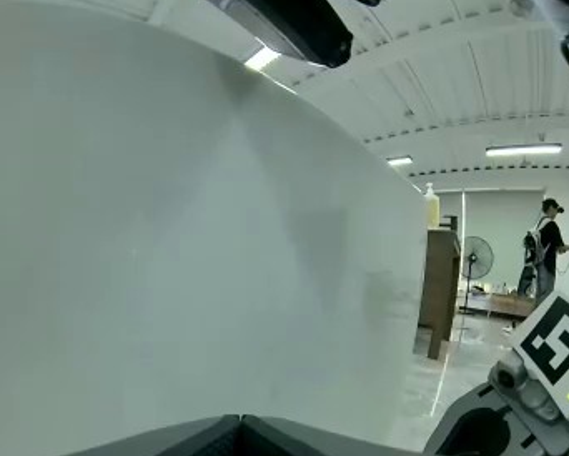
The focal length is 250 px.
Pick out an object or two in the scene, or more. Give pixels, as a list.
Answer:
- person (549,243)
- bathtub wall (34,228)

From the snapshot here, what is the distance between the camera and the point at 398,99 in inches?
139.60

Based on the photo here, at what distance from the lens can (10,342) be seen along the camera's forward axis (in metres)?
0.135

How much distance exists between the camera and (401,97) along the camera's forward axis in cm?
350.2

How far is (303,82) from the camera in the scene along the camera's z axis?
333.0cm

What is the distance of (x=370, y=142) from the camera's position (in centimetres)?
490.2

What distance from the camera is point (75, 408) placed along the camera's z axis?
0.527 ft

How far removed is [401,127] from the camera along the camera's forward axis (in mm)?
4266

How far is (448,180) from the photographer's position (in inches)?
212.36
